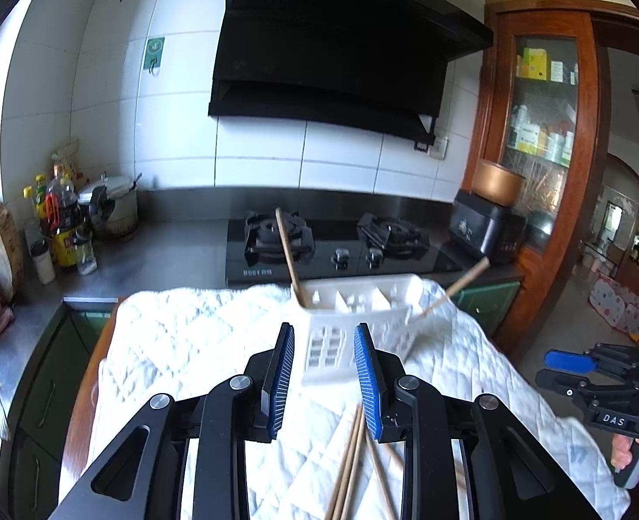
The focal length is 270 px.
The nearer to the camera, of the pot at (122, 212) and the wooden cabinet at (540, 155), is the pot.
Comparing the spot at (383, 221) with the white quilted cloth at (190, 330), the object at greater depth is the spot at (383, 221).
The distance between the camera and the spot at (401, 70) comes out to 81 cm.
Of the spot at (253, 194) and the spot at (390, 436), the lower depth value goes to the spot at (390, 436).
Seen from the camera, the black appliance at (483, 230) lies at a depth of 86 cm.
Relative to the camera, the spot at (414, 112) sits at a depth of 94 cm.
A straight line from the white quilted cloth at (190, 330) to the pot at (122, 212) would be 57 cm long.
